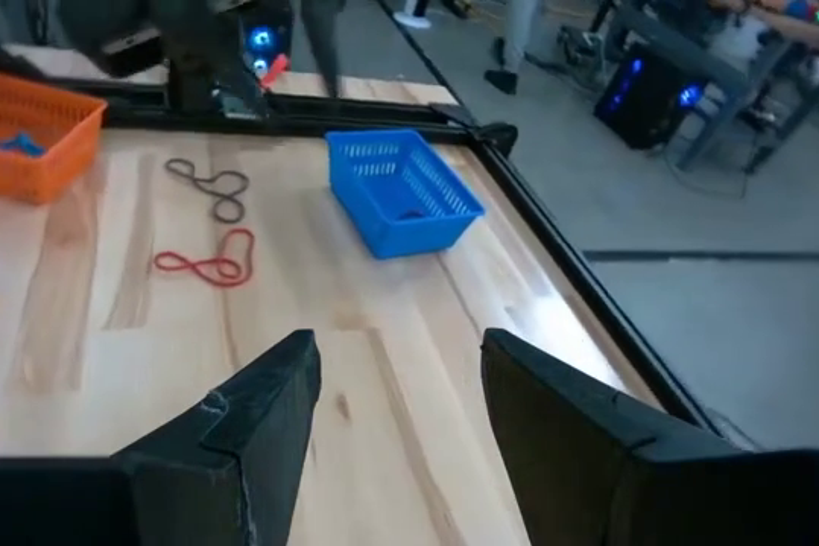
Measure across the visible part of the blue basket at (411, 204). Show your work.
Real size ≈ 16.0 cm
Edge pixels: (349, 132), (442, 248)
Size in pixels = √((442 − 349)² + (248 − 132)²) = 149 px
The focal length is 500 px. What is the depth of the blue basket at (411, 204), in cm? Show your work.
Distance = focal length × real size ÷ size in pixels = 500 × 16.0 ÷ 149 = 53.7 cm
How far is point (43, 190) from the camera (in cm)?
41.9
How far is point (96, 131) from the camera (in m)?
0.471
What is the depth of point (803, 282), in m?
2.279
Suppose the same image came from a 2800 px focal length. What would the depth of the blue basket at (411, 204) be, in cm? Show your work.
Distance = focal length × real size ÷ size in pixels = 2800 × 16.0 ÷ 149 = 300.7 cm
